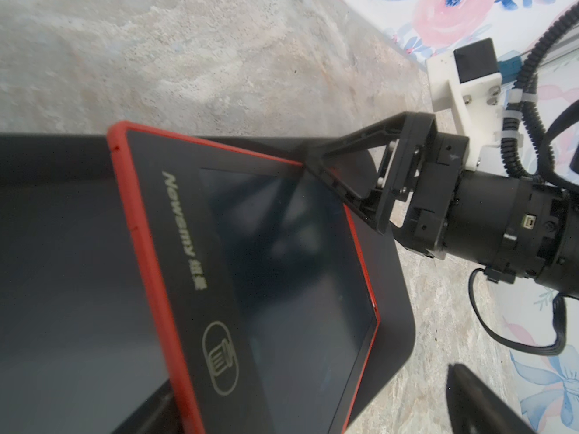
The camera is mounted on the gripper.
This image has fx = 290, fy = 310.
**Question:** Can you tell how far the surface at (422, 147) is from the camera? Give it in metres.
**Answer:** 0.167 metres

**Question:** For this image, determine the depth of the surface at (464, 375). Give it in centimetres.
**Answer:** 8.0 centimetres

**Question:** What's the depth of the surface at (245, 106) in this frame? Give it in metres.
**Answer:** 0.239 metres

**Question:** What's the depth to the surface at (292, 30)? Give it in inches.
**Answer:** 11.4 inches

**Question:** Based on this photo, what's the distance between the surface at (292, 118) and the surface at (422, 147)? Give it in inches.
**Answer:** 5.3 inches

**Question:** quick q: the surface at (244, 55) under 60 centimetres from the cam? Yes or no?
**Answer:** Yes

